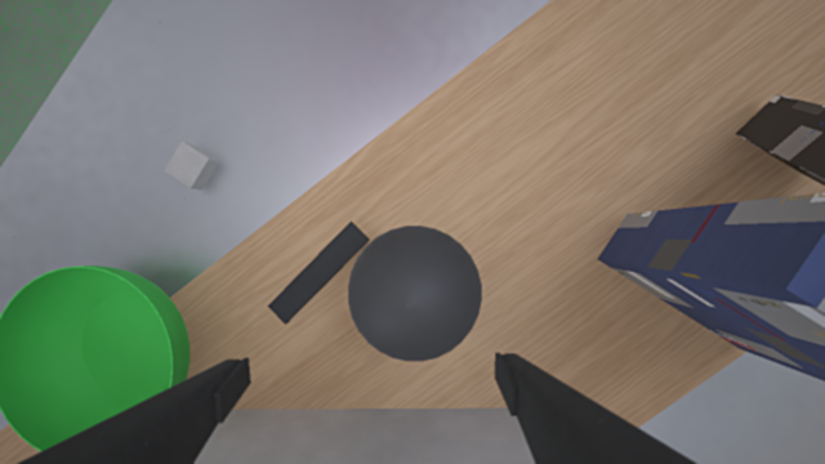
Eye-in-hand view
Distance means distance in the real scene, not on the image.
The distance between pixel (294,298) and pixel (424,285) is 11.4 cm.
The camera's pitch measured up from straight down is 4 deg.
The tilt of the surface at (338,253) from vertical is 90 deg.
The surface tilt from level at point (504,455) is 90 deg.
